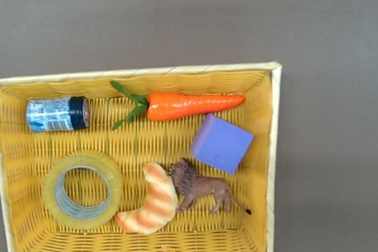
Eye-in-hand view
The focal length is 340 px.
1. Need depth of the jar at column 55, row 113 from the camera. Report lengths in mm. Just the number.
463
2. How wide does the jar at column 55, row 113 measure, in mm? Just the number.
44
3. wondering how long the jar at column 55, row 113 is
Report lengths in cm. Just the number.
8.4
